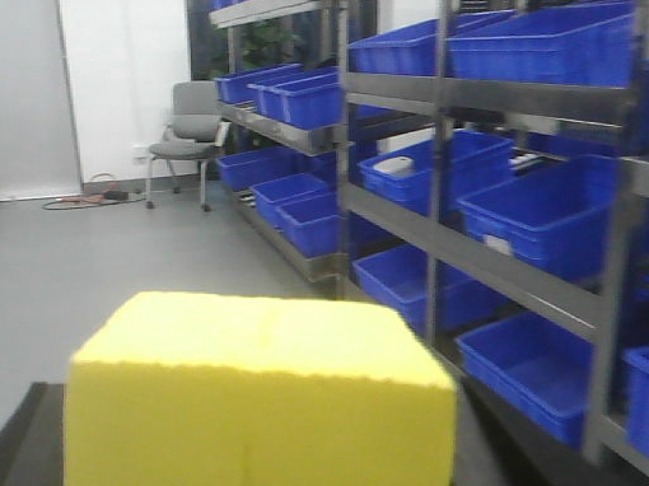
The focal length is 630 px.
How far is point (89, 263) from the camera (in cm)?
321.6
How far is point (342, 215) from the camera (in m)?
2.411
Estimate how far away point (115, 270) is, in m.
3.121
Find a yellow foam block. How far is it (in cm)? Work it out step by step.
Location: (256, 438)
Opposite edges: (64, 434), (454, 434)
Apparent size = 454 − 64 = 390 px
Actual size ≈ 4.9 cm
Depth = focal length × actual size ÷ apparent size = 630 × 4.9 ÷ 390 = 7.9 cm
